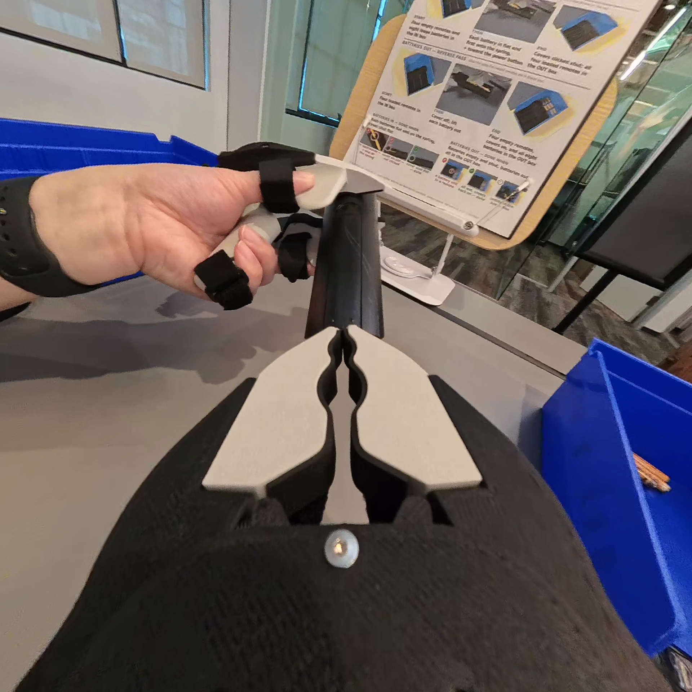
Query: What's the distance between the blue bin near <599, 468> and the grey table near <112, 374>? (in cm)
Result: 37.3
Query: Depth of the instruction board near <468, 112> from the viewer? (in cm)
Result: 40.3
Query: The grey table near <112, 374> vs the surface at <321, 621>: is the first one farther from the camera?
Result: Yep
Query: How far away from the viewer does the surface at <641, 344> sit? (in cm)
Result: 290.4
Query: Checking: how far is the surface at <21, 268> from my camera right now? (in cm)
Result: 15.2
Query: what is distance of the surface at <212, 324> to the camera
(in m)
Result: 0.316
